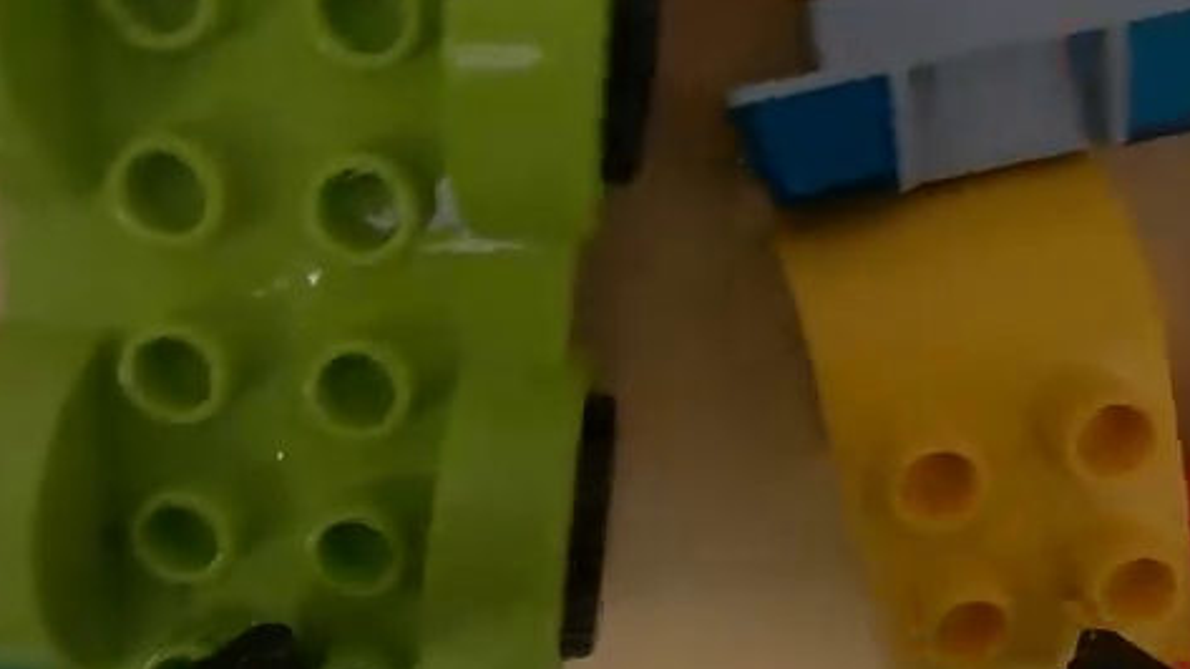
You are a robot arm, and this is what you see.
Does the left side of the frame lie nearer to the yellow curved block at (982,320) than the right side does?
no

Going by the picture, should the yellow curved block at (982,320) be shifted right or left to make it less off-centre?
left

